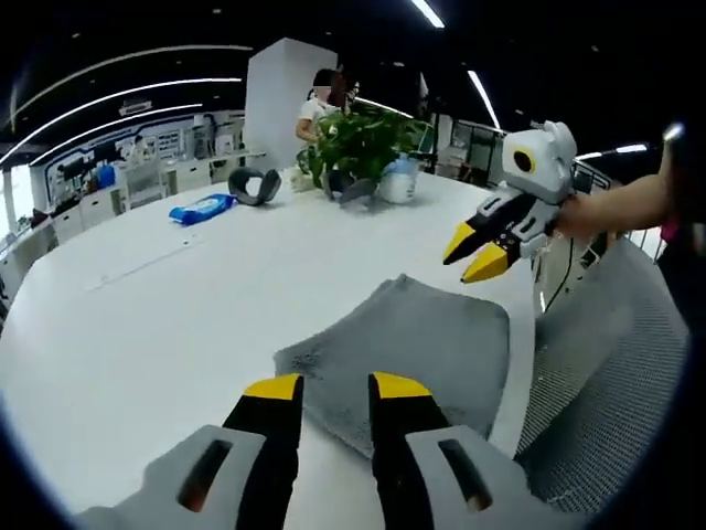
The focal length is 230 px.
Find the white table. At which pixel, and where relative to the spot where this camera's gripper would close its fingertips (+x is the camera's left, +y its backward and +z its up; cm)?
[166,320], offset (21.6, -9.7, -1.3)

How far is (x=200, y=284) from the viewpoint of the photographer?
0.288 metres

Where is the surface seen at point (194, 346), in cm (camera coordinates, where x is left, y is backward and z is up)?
(15.7, -20.0, -8.1)

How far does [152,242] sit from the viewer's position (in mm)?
396

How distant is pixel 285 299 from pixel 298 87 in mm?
3495

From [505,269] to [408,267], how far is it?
0.621 feet

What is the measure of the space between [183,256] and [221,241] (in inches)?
3.27

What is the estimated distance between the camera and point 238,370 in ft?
0.610

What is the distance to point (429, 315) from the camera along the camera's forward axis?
9.84 inches

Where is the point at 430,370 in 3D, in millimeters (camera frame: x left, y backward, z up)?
(-79, -187, -92)

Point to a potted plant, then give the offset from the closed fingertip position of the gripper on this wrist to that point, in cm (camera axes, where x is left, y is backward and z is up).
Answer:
(359, 138), offset (-4.5, -46.1, 41.7)

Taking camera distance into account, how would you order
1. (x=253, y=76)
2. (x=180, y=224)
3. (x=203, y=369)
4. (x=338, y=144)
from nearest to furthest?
(x=203, y=369)
(x=180, y=224)
(x=338, y=144)
(x=253, y=76)

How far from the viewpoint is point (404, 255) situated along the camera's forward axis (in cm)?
40.0

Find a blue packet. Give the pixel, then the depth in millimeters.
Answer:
[201,208], 514 millimeters

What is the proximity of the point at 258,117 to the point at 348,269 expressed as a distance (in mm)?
3680

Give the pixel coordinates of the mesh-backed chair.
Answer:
(618, 409)

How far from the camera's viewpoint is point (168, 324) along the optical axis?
8.56 inches

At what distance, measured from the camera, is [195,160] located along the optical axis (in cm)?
220.6

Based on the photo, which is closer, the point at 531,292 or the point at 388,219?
the point at 531,292

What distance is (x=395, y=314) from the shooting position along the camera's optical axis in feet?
0.822

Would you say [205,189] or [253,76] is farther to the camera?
[253,76]
